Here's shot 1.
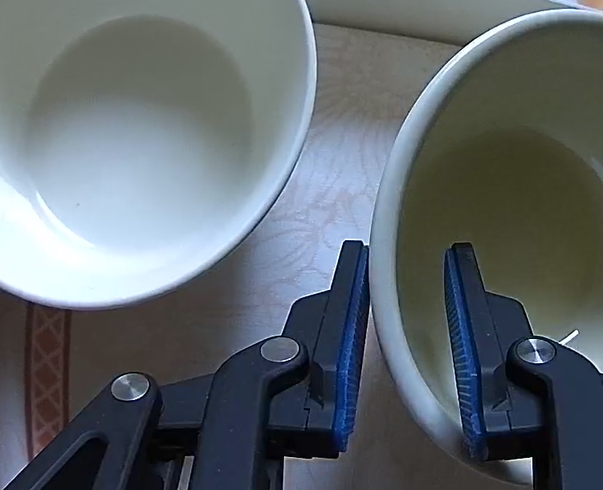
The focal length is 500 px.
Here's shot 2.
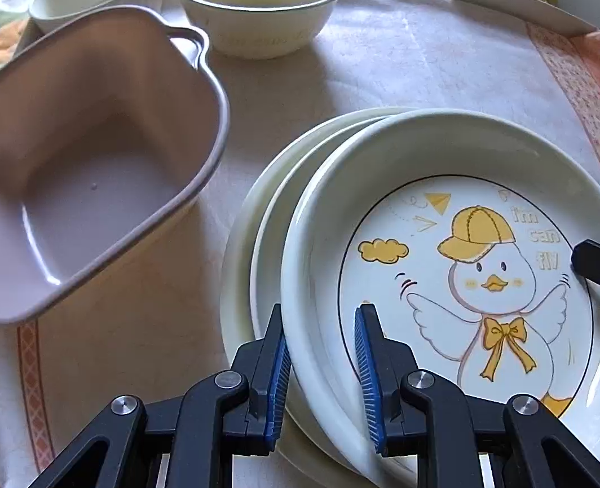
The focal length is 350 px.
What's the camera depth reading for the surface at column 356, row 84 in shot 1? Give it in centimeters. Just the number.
16.3
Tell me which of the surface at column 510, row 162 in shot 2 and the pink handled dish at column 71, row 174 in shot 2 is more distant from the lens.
pink handled dish at column 71, row 174 in shot 2
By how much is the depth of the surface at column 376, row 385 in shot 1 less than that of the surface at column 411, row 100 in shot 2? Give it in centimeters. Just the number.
6.2
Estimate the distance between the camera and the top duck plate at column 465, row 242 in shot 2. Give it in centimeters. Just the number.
14.3
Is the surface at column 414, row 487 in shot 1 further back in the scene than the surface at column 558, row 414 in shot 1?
yes
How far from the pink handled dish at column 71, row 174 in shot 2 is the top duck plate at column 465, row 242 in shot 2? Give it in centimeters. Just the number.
21.5
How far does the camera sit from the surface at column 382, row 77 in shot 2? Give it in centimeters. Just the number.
22.1
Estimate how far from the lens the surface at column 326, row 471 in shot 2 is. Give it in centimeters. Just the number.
11.0
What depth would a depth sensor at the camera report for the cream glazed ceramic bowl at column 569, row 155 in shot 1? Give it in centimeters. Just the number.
13.8
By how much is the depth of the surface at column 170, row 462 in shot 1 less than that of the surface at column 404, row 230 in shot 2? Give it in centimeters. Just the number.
6.5
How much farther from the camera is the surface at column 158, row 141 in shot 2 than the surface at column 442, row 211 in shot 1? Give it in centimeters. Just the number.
4.7
